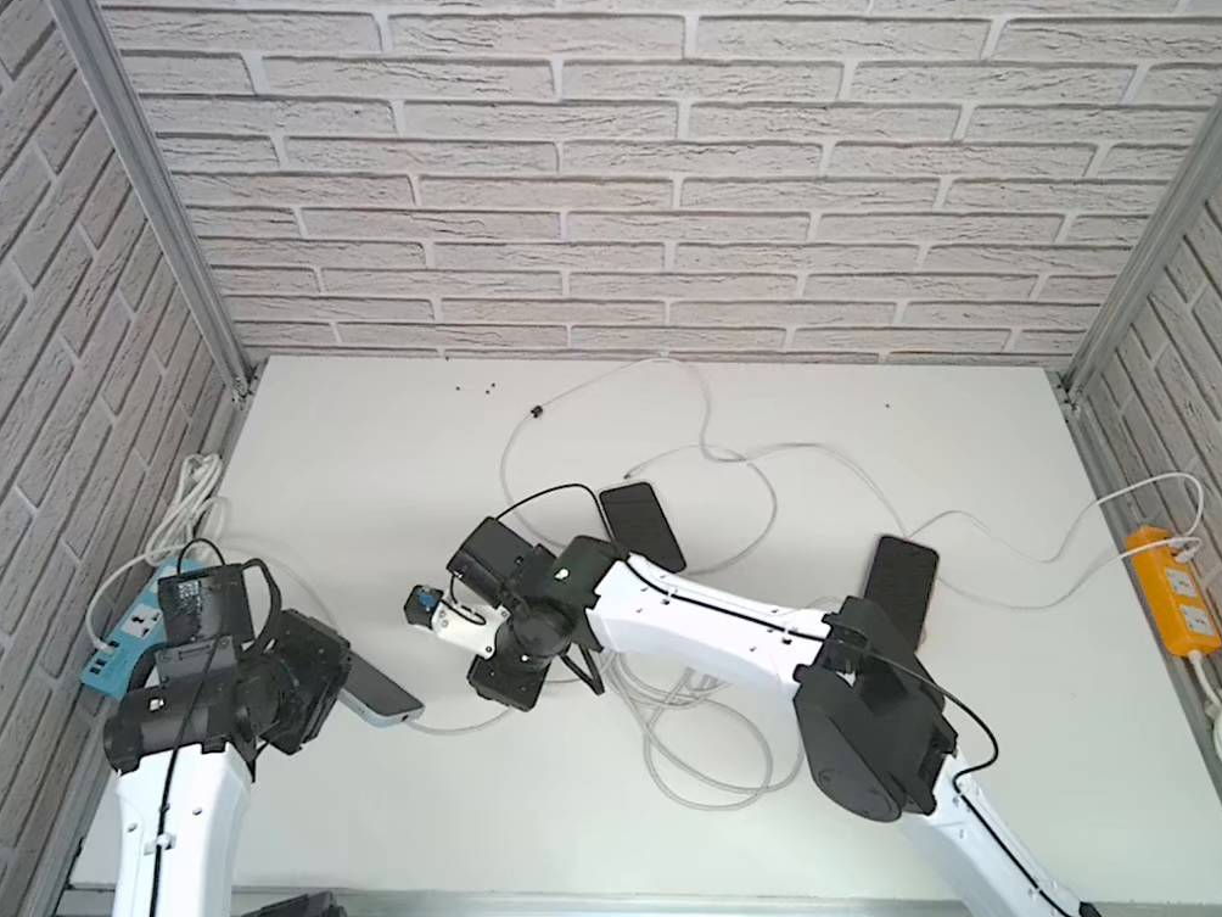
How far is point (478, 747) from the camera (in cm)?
89.4
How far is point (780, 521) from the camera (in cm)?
107.8
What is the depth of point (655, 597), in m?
0.64
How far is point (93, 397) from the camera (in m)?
0.93
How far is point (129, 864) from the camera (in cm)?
46.7
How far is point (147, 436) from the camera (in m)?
1.03
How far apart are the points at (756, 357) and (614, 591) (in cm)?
65.5
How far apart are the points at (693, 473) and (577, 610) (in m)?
0.49
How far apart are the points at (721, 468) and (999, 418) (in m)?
0.40
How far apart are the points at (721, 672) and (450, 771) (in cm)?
41.4
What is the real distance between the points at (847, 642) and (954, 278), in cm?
70.3
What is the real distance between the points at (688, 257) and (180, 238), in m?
0.62
